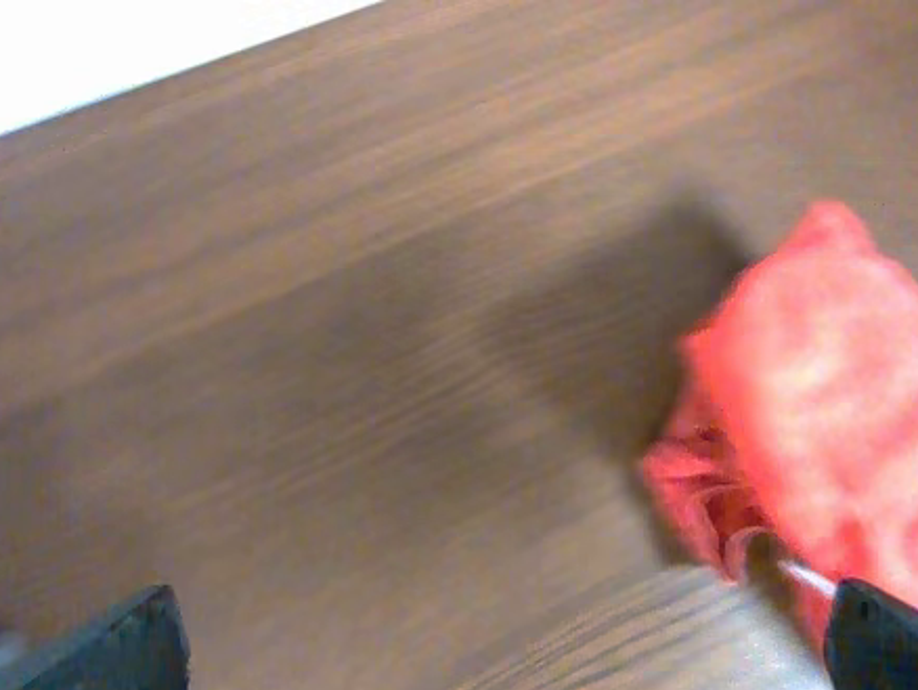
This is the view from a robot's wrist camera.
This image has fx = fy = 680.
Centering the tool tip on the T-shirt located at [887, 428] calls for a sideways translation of 190 mm right.
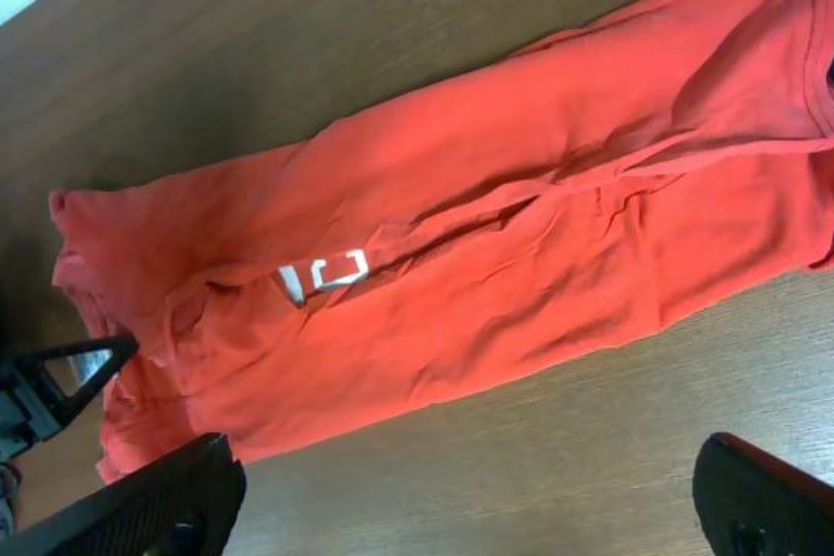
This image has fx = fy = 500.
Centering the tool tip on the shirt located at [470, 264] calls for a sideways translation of 2 mm right.
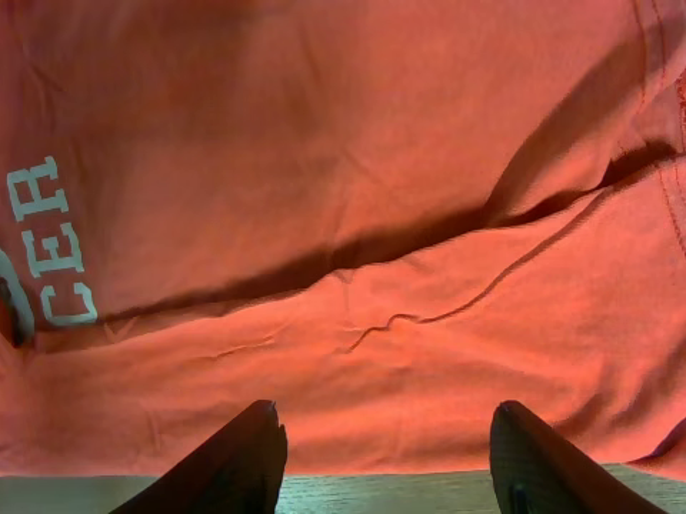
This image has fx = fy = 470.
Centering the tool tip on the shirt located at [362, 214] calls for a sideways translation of 12 mm left.
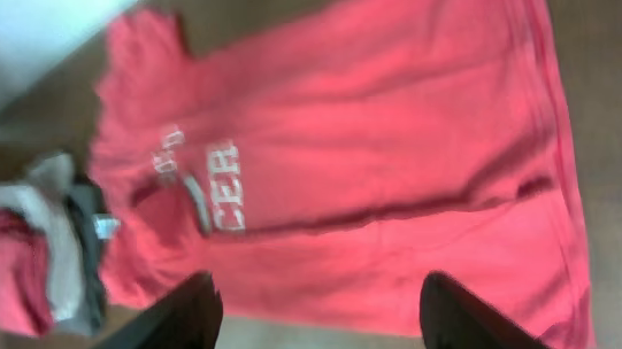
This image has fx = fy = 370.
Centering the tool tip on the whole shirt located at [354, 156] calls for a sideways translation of 38 mm right.
